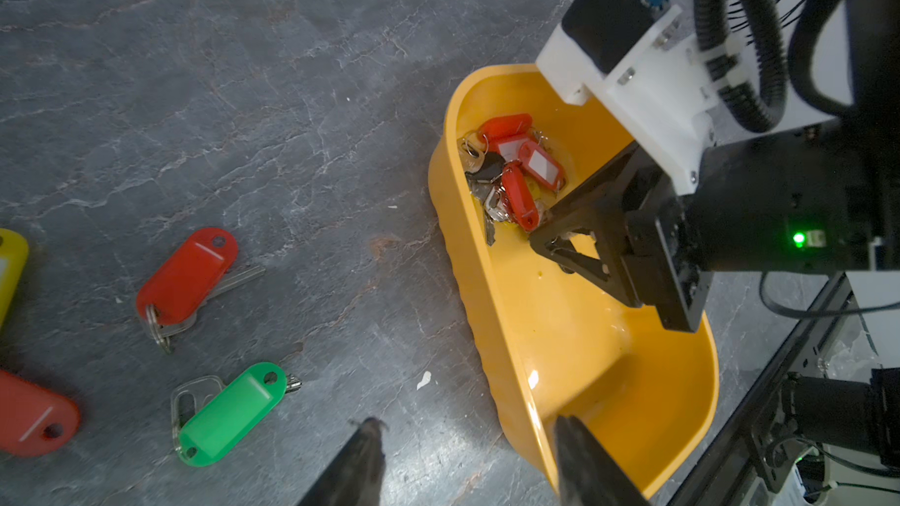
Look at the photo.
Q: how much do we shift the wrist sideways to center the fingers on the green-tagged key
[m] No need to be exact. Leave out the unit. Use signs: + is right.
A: -0.12
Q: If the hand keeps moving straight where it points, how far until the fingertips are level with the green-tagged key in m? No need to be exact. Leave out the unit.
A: 0.04
